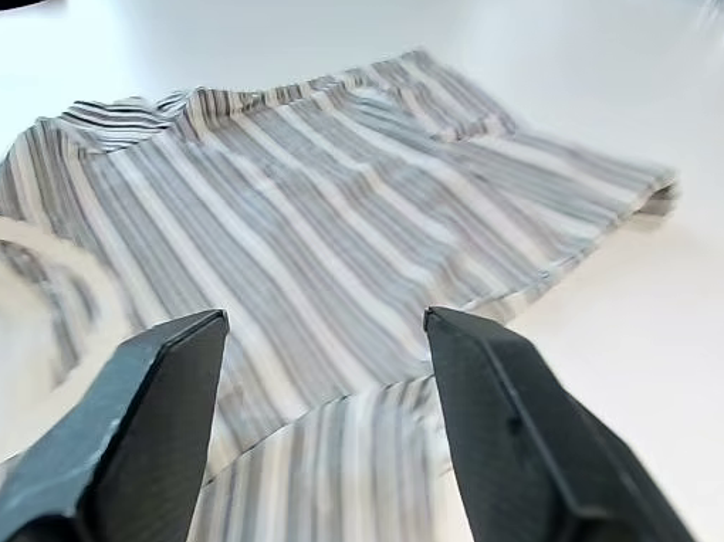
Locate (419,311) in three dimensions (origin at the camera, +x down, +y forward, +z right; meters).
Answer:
(0.023, 0.247, 0.032)

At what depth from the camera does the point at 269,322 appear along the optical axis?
23.9cm

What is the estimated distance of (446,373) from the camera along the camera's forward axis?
0.09 metres

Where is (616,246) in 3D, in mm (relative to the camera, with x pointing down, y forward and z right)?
(-15, 291, 163)

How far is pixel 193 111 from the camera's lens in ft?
1.18

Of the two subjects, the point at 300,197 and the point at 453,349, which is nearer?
the point at 453,349

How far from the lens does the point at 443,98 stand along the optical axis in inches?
15.96

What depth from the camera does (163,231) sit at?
0.28 meters

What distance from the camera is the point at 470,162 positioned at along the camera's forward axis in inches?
13.52

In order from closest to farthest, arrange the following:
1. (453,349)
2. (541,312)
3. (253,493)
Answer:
(453,349) < (253,493) < (541,312)

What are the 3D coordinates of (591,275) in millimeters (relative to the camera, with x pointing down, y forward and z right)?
(4, 275, 140)

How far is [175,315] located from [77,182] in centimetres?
15.4

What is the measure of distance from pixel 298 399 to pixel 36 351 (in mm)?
144

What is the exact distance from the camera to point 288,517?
0.17 metres

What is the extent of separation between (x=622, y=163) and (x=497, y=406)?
0.34 meters

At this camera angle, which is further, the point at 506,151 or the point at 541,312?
the point at 506,151

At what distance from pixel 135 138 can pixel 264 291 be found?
7.84 inches

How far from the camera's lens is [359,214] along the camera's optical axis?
0.982ft

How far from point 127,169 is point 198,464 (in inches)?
11.98

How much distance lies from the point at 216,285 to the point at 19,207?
154 mm

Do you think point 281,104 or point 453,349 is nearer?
point 453,349

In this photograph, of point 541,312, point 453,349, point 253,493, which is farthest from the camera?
point 541,312

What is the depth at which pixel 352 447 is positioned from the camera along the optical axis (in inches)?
7.46
